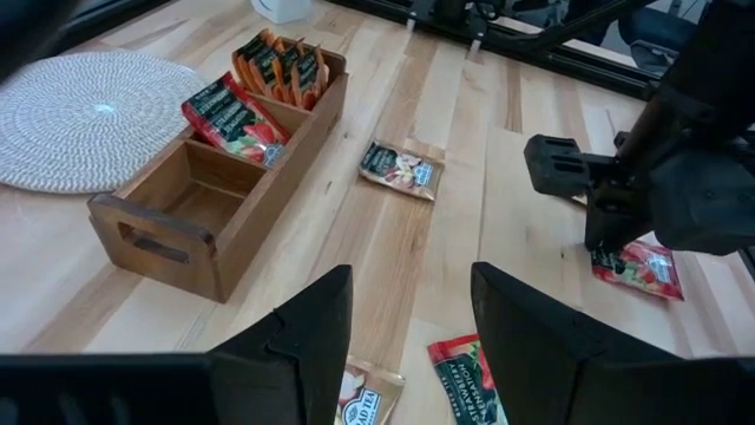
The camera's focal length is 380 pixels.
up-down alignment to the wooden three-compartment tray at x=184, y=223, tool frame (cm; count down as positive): 2.0
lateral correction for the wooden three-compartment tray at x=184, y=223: left
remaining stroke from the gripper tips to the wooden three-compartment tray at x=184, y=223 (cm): 9.9
